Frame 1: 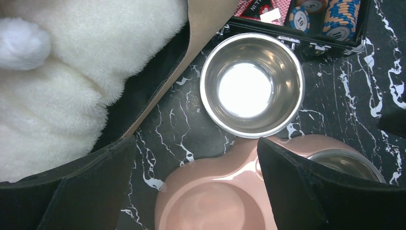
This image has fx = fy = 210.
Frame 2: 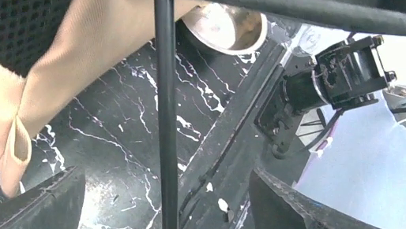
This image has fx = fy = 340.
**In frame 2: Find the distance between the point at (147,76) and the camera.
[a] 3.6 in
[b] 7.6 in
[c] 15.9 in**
c

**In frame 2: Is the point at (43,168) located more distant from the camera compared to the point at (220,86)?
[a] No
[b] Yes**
a

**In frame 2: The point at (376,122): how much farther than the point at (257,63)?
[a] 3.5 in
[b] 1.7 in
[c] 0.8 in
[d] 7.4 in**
d

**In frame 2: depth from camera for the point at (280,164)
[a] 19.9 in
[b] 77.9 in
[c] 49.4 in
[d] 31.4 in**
a

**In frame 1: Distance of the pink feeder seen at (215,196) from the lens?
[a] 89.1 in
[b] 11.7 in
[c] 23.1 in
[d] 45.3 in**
b

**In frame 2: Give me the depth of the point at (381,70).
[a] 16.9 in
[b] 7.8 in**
a

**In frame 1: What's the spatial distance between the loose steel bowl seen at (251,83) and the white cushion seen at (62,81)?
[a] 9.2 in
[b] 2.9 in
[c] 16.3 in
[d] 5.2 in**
a

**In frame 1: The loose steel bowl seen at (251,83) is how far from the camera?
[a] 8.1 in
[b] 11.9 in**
b

